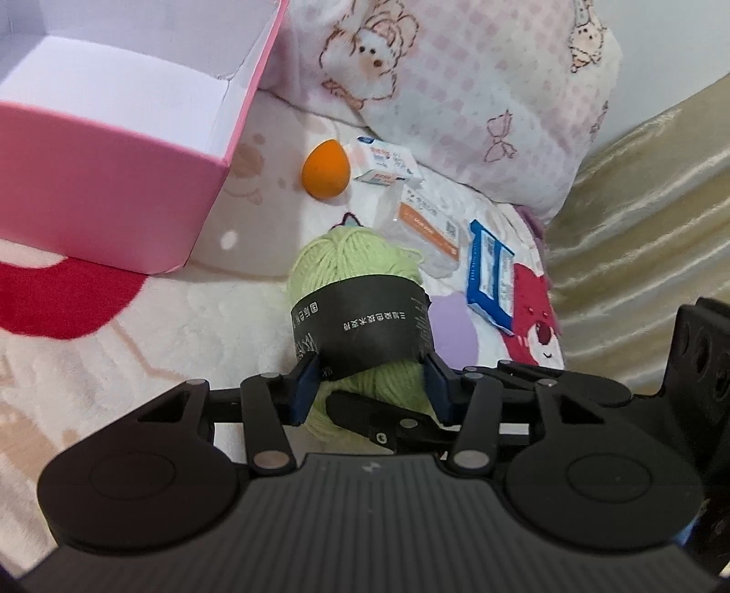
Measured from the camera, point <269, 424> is 7.5 cm away.
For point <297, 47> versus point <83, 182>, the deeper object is point <297, 47>.
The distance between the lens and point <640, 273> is 62.8 cm.
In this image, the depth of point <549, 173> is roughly 46.1 cm.
